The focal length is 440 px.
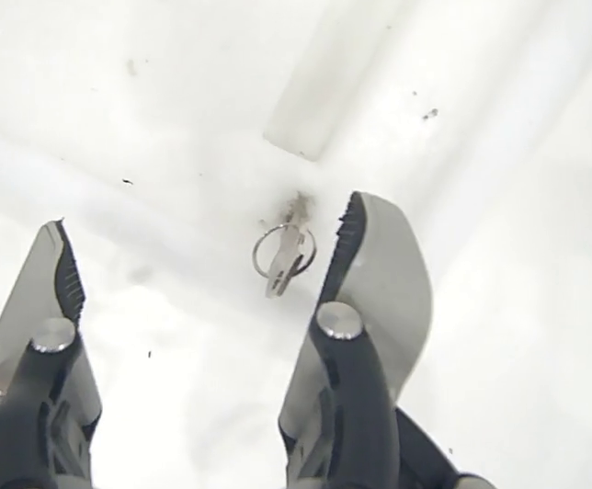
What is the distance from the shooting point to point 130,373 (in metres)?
0.208

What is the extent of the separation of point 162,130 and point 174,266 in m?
0.068

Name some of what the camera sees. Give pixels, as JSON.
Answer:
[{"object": "key", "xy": [281, 258]}]

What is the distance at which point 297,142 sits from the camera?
0.148 m

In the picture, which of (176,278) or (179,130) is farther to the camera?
(176,278)

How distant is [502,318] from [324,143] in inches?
4.71

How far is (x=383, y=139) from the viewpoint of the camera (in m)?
0.150

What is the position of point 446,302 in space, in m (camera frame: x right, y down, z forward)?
(0.064, 0.025, 0.206)

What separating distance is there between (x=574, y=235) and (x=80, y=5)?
0.691ft

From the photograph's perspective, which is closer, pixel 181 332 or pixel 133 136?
pixel 133 136

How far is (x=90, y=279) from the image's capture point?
0.192 m

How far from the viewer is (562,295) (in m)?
0.208

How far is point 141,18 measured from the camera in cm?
13.3

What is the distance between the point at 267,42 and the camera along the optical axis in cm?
13.9

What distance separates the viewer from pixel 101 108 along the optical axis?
14.3 centimetres

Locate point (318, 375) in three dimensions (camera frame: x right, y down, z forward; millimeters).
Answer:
(4, 24, 83)

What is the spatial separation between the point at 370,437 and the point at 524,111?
0.120 metres

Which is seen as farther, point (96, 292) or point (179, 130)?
point (96, 292)
